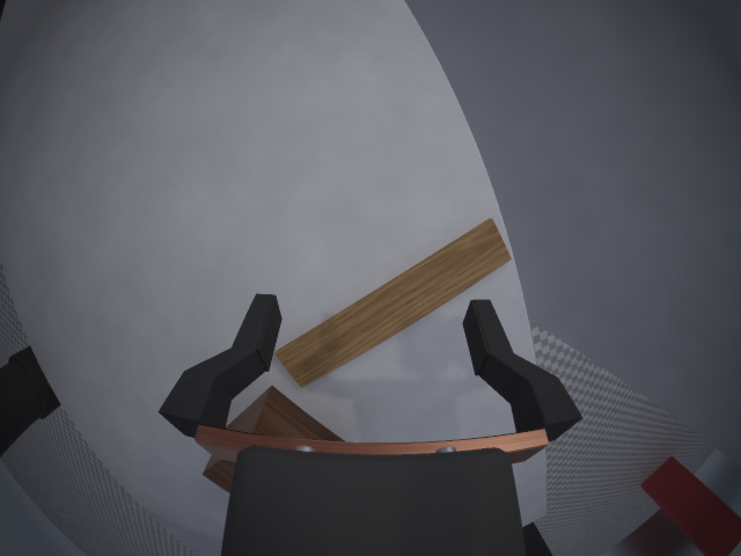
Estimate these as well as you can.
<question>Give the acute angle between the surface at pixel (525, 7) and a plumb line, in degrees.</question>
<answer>0</answer>
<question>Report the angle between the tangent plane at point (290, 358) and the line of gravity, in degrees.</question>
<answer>90</answer>
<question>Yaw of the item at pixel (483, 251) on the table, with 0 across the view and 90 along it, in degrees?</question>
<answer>32</answer>
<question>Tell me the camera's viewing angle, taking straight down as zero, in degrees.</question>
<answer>12</answer>
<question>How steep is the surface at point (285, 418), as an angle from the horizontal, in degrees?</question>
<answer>90</answer>
